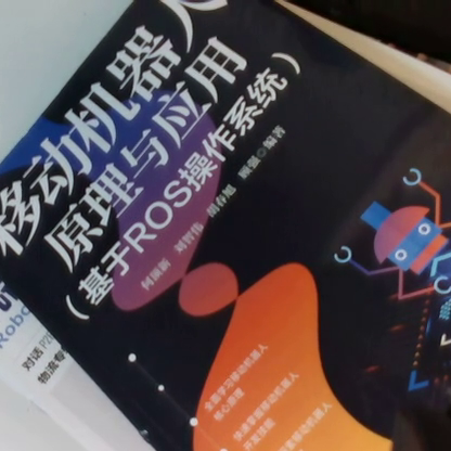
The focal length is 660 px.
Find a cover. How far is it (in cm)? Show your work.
Location: (274, 249)
Opposite edges: (147, 438), (426, 100)
Span in pixels = √((426 − 147)² + (438 − 100)²) = 438 px
Physical span ≈ 17.5 cm
Depth = focal length × physical span / span in pixels = 660 × 17.5 / 438 = 26.4 cm
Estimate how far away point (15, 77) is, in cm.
41.0
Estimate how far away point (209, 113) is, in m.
0.290
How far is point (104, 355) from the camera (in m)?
0.284
